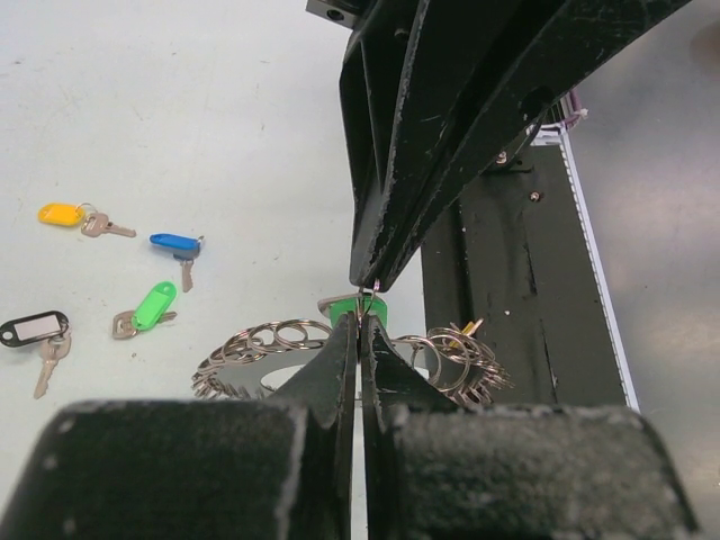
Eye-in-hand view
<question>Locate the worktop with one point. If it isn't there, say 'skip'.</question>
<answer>225,113</answer>
